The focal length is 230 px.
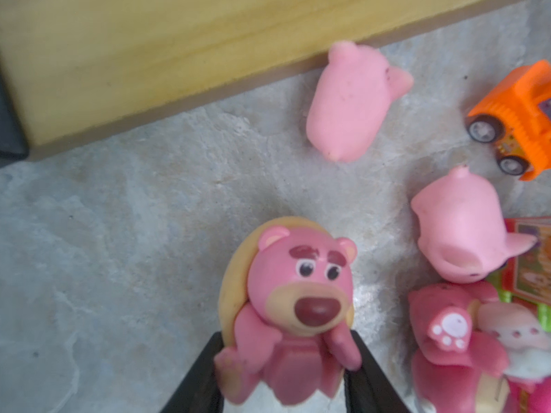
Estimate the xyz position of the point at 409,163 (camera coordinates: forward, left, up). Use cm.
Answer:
(11.4, -6.7, 2.0)

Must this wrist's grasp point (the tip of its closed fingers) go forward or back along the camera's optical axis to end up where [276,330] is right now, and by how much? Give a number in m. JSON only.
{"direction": "back", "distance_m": 0.018}

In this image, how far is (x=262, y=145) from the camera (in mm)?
111

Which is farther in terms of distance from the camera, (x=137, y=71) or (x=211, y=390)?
(x=137, y=71)

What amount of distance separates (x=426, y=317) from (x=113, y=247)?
0.459 feet

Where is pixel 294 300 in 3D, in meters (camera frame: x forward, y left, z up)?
(0.073, -0.006, -0.028)

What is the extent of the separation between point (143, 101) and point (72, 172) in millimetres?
47

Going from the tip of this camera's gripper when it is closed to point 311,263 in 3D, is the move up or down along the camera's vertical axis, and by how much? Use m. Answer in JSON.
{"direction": "up", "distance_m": 0.035}

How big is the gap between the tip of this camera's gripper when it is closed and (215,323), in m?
0.04

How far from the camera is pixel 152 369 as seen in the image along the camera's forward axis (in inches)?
4.36

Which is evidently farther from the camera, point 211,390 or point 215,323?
point 215,323

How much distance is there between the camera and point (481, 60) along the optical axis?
11.5 centimetres

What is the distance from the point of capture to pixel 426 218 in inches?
3.96

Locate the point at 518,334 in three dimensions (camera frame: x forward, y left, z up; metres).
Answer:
(0.076, -0.084, -0.041)

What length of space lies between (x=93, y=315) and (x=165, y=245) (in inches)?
1.76

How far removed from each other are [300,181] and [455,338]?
0.275ft

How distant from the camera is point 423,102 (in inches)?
4.48

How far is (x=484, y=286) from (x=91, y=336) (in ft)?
0.59

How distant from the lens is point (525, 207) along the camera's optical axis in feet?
0.38

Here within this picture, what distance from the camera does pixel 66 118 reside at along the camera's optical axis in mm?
98

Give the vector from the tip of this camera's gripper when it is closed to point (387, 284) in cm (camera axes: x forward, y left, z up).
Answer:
(2.1, -5.4, 1.6)

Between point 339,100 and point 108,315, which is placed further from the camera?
point 108,315

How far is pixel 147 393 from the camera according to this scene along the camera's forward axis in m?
0.11

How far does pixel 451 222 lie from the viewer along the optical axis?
9.1cm

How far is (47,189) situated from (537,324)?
20.3 cm
